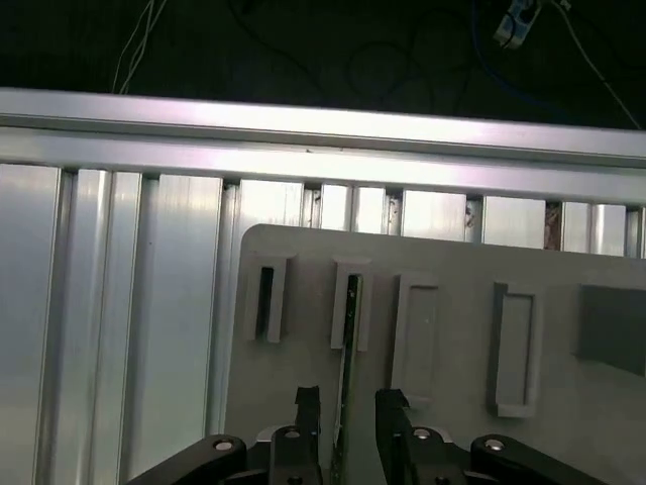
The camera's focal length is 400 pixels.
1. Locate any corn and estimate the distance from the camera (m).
I don't see the corn anywhere in the frame.
2. How far into the scene is the grey fixture plate seen at (273, 394), counting from the camera?
0.186 m
3. From this vantage point, how far off is the slotted block seen at (340, 309)?
0.181 m
